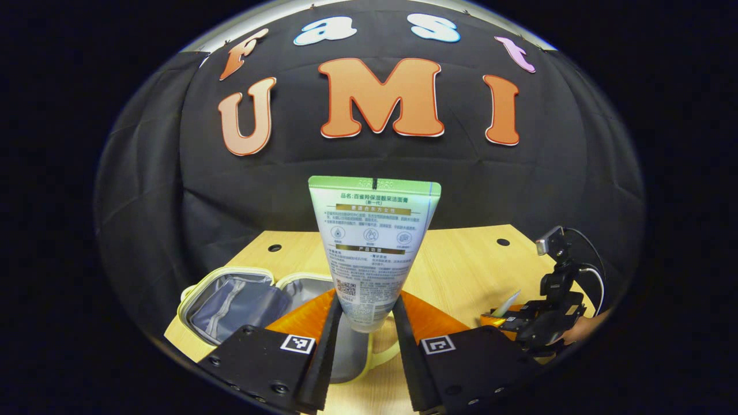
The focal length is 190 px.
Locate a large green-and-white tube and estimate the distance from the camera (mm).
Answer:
(371, 242), 76 mm

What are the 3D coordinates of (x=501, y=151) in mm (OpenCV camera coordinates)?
(448, -227, 470)

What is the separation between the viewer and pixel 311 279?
1.295ft

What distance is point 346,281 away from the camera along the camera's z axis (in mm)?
93

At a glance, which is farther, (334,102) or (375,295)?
(334,102)

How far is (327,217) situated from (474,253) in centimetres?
59.4

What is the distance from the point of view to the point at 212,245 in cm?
68.8

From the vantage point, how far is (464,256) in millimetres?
513

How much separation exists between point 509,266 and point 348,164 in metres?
0.631

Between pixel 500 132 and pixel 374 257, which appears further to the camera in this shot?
pixel 500 132

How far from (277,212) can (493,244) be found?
0.853 m

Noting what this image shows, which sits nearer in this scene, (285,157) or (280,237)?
(285,157)

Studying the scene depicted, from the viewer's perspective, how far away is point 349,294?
0.330 ft

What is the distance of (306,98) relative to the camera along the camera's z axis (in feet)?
1.473

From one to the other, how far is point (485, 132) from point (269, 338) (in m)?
0.679

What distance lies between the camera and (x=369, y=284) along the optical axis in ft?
0.298

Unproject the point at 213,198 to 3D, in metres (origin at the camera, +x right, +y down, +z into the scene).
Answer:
(-0.739, -0.070, 0.645)

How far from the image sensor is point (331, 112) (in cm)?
47.1

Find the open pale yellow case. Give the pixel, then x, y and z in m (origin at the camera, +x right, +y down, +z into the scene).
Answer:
(242, 297), at (-0.312, 0.241, 0.330)
